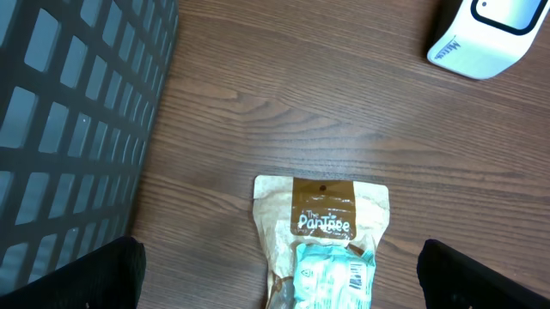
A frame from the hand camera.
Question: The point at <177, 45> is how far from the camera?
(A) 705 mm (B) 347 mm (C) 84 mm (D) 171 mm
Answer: (B) 347 mm

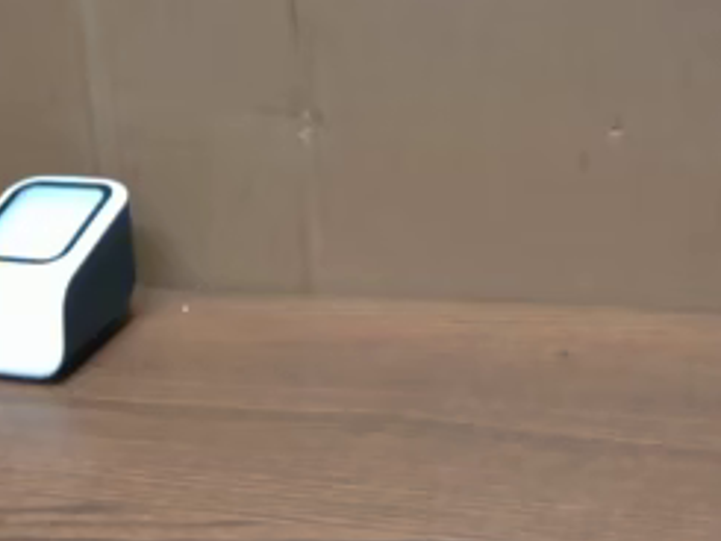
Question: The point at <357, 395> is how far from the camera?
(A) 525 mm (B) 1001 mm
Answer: (A) 525 mm

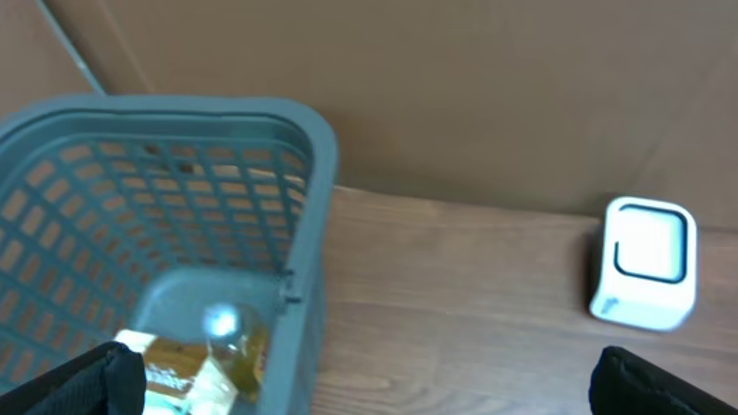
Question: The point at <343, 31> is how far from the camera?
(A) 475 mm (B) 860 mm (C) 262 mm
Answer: (A) 475 mm

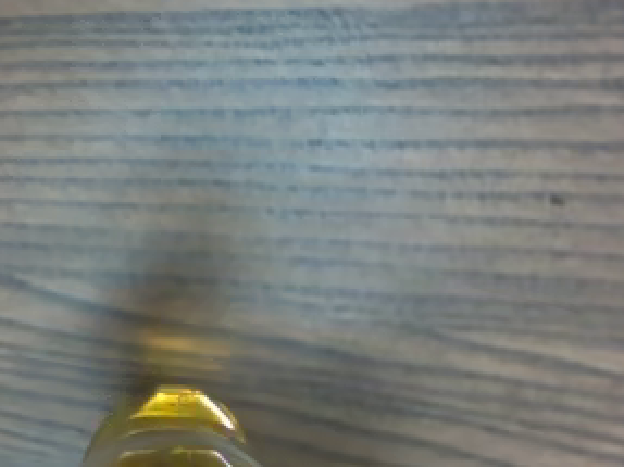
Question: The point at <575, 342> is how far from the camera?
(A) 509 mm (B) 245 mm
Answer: (B) 245 mm

